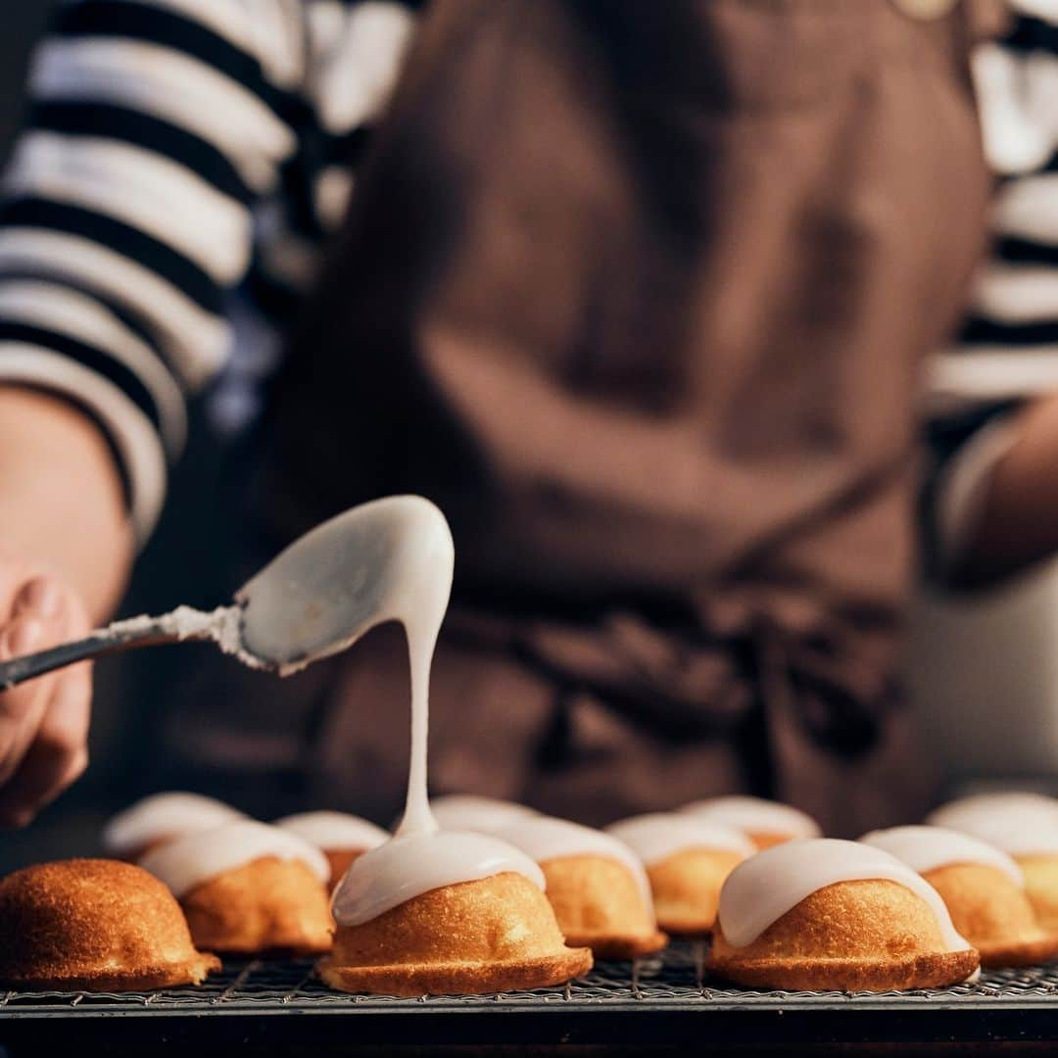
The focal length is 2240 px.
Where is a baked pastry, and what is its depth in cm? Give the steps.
Position in the image: (446, 922)
Edge pixels: (335, 917), (590, 951)
Span in pixels = sqrt((590 - 335)^2 + (951 - 917)^2) = 257 px
Real span ≈ 6.7 cm
Depth = focal length * real span / span in pixels = 2240 * 6.7 / 257 = 58.4 cm
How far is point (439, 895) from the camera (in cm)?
58.7
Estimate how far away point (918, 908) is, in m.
0.591
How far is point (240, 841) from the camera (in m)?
0.653
